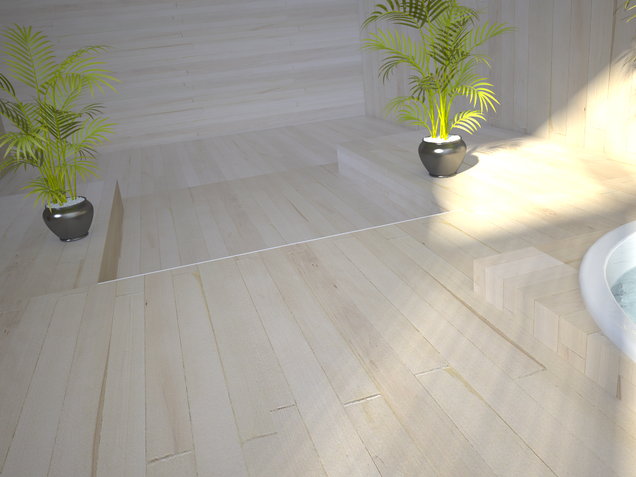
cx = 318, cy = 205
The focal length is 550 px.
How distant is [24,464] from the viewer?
1.40 meters

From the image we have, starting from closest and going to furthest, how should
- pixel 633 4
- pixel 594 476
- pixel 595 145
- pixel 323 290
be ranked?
pixel 594 476 < pixel 323 290 < pixel 633 4 < pixel 595 145

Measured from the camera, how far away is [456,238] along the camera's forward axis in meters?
2.53

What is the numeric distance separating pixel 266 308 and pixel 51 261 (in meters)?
1.33

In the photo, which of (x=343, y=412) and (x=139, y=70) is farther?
(x=139, y=70)

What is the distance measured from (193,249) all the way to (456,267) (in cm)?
180

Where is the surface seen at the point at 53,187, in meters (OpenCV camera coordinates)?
(-1.40, -0.09, 2.91)

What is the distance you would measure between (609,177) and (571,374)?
201cm

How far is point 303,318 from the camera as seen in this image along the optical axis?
1.97 meters

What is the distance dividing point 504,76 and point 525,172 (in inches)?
58.8

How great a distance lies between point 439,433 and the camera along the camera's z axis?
1.37 m

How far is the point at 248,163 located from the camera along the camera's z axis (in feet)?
18.2

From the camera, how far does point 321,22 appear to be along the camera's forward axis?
7261 mm

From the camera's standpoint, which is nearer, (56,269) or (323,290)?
(323,290)

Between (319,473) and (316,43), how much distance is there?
21.8ft

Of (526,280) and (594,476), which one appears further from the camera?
(526,280)

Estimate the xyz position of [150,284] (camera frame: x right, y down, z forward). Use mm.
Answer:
(-721, 342, 2369)

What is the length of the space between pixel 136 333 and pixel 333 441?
0.93m

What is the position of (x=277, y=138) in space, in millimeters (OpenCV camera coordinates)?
(-486, -809, 6672)

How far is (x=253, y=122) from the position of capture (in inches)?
290

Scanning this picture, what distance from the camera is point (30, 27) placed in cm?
295

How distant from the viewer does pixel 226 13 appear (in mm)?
6884

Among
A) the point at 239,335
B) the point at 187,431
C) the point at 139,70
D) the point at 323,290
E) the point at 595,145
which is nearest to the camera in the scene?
the point at 187,431
